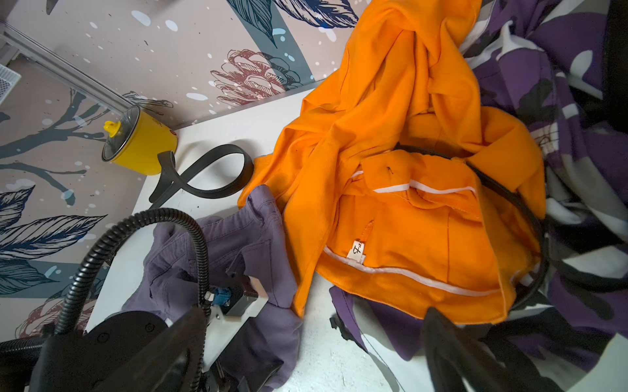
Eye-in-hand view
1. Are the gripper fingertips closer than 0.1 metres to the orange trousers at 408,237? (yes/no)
no
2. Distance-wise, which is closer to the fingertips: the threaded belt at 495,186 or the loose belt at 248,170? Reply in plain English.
It's the threaded belt that's closer.
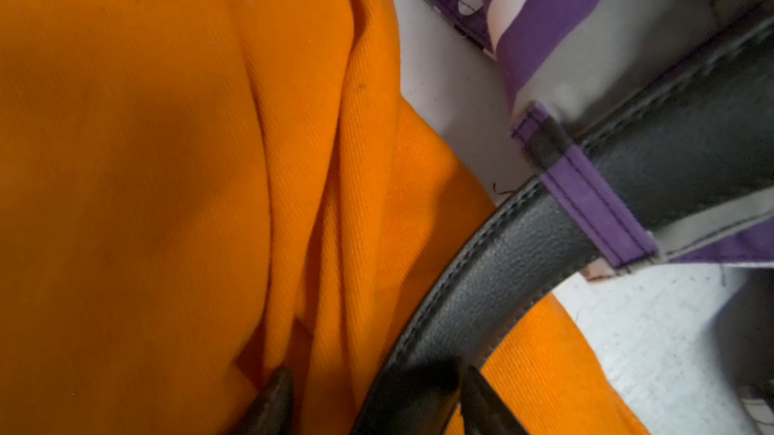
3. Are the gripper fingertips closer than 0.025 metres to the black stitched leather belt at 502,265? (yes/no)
no
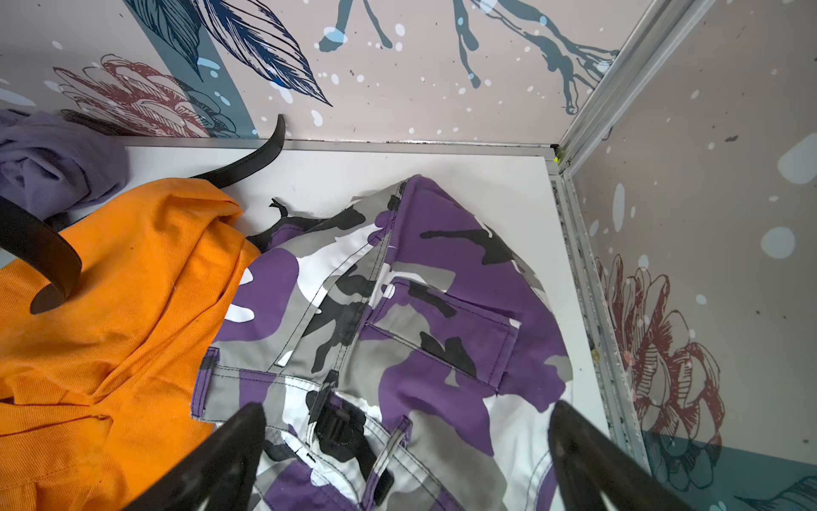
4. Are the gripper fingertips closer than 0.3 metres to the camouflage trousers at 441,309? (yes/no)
yes
